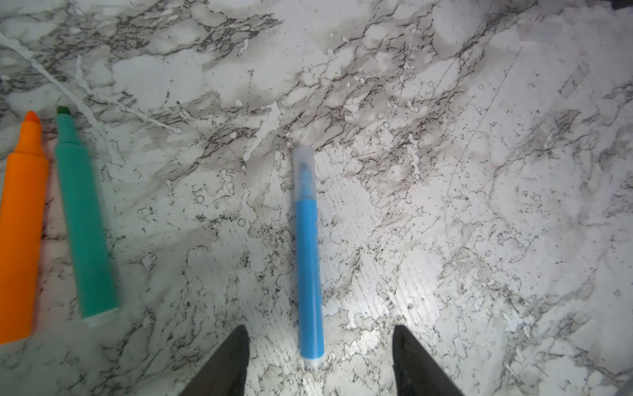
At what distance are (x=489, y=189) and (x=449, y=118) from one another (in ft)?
0.220

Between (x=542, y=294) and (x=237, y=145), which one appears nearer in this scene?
(x=237, y=145)

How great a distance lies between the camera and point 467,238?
19.0 centimetres

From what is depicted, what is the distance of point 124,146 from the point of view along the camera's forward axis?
0.154m

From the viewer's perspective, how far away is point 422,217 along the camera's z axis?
0.185 metres

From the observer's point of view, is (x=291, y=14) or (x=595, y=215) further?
(x=595, y=215)

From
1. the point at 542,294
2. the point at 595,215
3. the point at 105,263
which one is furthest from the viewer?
the point at 595,215

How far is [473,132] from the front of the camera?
20.9 cm

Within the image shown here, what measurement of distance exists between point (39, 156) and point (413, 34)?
0.931 ft

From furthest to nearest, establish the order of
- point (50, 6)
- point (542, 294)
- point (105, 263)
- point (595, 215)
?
point (595, 215) → point (542, 294) → point (50, 6) → point (105, 263)

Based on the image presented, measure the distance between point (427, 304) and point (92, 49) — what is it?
287 mm

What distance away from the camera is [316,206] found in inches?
6.71

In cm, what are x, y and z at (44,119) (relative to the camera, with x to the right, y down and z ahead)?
(-16.9, -4.5, 14.9)

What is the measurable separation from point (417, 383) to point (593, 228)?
0.275 m

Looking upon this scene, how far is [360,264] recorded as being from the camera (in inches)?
6.68

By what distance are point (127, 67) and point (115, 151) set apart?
0.056 metres

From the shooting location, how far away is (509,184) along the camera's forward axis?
0.207 metres

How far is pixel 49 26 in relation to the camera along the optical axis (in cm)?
15.8

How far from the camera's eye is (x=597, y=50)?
26.0cm

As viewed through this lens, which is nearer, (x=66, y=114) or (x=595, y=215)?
(x=66, y=114)

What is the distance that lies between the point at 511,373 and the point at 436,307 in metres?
0.078

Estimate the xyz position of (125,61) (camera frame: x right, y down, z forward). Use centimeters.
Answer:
(-13.0, -8.7, 16.3)

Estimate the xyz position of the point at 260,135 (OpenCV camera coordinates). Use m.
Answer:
(-0.040, -0.042, 0.172)
